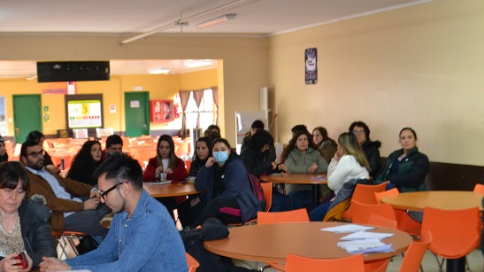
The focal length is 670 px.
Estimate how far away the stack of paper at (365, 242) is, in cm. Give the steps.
Opposite edges: (338, 245), (390, 244)
True span ≈ 30.5 cm
Span in pixels = √((390 - 338)² + (245 - 244)²) = 52 px
Distance from the camera = focal length × true span / span in pixels = 670 × 30.5 / 52 = 393.0 cm
